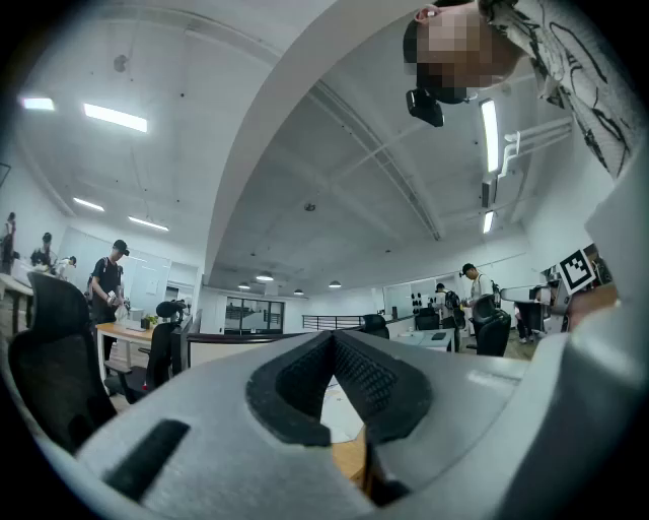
viewer distance to point (342, 398) ... 0.58 m
viewer distance to point (410, 336) ... 1.98 m
viewer distance to point (275, 246) ... 5.13 m
viewer distance to point (258, 337) ... 0.89 m
viewer distance to point (417, 198) ... 2.90 m
viewer distance to point (379, 238) ... 5.04 m
camera range to point (382, 158) ... 2.20 m
